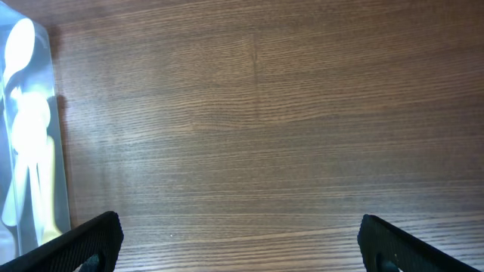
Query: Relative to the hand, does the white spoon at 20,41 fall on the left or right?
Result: Left.
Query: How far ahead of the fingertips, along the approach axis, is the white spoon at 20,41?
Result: 8.6 in.
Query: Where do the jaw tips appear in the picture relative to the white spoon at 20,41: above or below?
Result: Below.
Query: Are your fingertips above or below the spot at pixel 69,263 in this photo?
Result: Above.
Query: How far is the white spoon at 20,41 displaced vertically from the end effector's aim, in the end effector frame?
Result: 2.1 in up.
